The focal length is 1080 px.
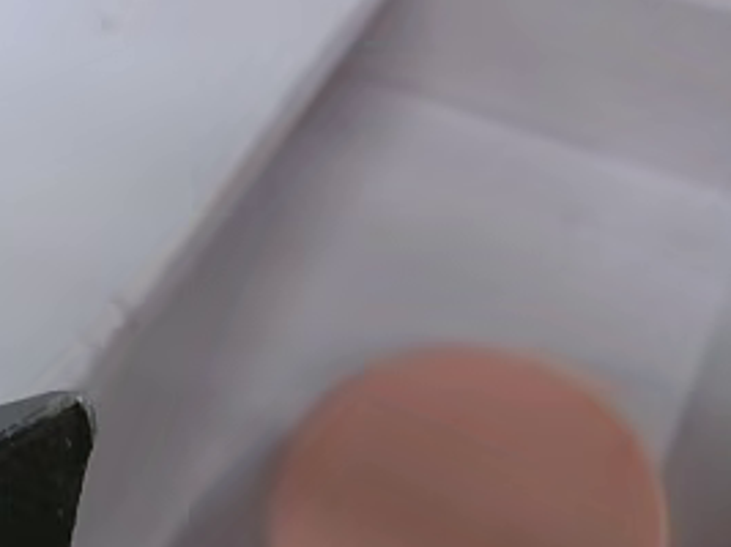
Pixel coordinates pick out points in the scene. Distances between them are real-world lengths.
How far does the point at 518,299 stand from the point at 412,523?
0.054 m

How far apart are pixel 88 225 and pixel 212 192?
16mm

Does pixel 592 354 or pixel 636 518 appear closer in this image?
pixel 636 518

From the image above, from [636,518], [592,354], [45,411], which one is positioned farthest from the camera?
[592,354]

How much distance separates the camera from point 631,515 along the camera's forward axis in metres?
0.138

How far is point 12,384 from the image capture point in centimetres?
12.5

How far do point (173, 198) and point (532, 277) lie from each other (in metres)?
0.068

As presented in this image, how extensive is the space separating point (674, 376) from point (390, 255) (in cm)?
5.2

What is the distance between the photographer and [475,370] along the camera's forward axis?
153 millimetres

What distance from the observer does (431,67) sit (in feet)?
0.660

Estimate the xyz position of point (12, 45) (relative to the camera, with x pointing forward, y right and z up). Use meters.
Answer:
(0.164, -0.053, 0.034)

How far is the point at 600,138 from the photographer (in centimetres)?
19.5

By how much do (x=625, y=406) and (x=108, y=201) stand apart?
0.084 metres

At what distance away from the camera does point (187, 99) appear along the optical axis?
0.154 metres

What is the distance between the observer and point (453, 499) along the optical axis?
14.0cm

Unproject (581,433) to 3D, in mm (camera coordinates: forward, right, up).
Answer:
(146, 29, -22)

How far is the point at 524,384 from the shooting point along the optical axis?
152mm

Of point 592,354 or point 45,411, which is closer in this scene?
point 45,411

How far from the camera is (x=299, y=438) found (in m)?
0.146

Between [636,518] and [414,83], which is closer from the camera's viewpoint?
[636,518]

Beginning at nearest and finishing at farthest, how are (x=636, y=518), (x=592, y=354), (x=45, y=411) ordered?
(x=45, y=411)
(x=636, y=518)
(x=592, y=354)

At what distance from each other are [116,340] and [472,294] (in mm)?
69

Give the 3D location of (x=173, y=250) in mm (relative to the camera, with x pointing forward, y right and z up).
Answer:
(138, -25, 3)
